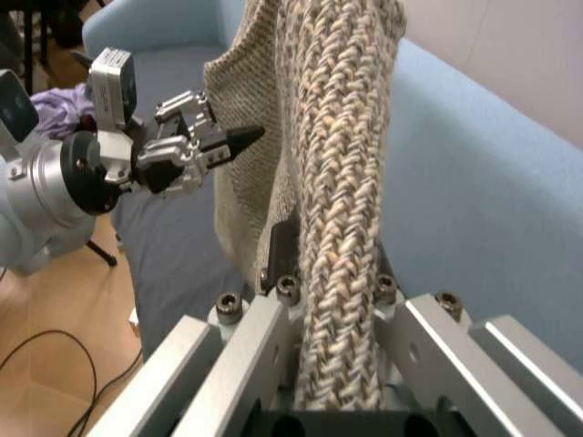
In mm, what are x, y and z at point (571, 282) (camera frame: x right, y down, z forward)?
(436, 73, 448)

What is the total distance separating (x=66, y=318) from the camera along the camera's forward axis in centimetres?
121.6

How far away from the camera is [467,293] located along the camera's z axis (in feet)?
1.98

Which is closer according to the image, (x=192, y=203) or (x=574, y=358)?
(x=574, y=358)

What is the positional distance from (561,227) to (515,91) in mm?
238

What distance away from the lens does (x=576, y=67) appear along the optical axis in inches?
19.37

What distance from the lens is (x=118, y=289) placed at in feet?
4.30

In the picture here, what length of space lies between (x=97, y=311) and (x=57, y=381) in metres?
0.23

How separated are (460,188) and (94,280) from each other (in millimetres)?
1448

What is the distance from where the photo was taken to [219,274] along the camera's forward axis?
70.5cm

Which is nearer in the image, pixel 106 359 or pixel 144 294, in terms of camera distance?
pixel 144 294

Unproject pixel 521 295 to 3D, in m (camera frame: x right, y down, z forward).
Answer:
(0.409, 0.100, 0.512)

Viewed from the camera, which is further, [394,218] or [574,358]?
[394,218]

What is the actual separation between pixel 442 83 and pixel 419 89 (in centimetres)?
4.4

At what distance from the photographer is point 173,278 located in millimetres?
723

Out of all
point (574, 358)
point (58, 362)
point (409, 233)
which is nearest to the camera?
point (574, 358)

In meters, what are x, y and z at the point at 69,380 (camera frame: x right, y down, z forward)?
(-0.810, 0.447, 1.085)

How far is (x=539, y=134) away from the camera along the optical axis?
0.51 metres

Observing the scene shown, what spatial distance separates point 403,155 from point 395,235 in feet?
0.52

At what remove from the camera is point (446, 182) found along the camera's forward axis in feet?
1.95

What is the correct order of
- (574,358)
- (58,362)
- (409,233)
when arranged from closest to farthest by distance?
(574,358), (409,233), (58,362)

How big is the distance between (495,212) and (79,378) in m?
1.36

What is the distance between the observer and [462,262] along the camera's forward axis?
59.9 centimetres
